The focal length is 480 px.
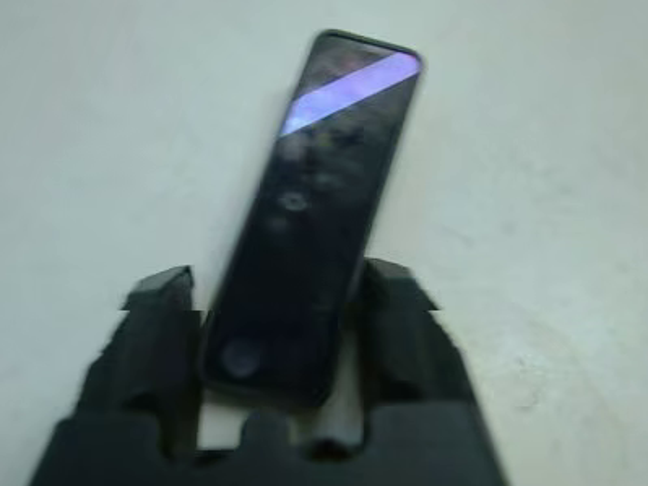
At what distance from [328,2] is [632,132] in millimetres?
98

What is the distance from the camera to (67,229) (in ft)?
0.42

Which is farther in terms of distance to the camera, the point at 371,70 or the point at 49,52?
the point at 49,52

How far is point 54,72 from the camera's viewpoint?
14.8cm

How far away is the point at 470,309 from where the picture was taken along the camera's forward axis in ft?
0.42

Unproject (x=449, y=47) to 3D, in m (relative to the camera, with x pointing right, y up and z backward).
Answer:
(0.037, 0.058, -0.158)

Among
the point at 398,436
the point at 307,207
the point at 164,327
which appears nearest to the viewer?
the point at 398,436

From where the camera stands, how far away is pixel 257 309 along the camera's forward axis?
10.4 centimetres

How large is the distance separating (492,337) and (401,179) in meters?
0.05

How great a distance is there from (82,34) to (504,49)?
0.13 metres

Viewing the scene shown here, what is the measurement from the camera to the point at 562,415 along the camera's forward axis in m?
0.12

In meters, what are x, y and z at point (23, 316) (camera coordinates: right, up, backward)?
(-0.079, -0.019, -0.118)

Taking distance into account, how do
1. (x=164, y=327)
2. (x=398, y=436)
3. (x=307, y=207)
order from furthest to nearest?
(x=307, y=207)
(x=164, y=327)
(x=398, y=436)

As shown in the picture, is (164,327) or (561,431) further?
(561,431)

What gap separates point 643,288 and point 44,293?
156mm

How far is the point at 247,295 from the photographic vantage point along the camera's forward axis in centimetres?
10.6

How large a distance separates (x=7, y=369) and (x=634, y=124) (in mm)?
184

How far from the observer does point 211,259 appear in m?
0.13

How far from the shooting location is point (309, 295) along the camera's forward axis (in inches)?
4.18

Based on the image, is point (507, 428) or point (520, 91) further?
point (520, 91)

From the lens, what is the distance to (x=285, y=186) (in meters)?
0.12

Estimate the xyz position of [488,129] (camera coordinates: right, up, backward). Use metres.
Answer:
(0.046, 0.032, -0.147)

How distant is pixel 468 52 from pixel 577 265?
7.1 centimetres
